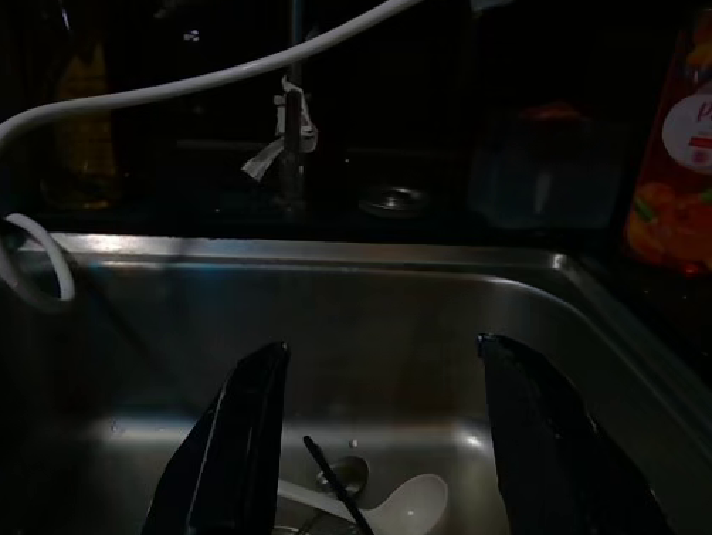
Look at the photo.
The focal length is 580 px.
The white spoon at (402,505) sits fifty-two centimetres from the camera.
As far as I can tell, the spot at (368,514) is fifty-three centimetres from the camera.
Taking depth into account, the spot at (4,53) and the white spoon at (402,505) are fifty-two centimetres apart.
The depth of the spot at (646,381) is forty-three centimetres.
The z-distance from the camera to the spot at (267,375) is nine centimetres.
Comparing how far the spot at (285,98) and the spot at (358,390) are from the camera, the nearer is the spot at (285,98).
The straight-line distance between the spot at (646,381) and the spot at (267,375) is forty-one centimetres.
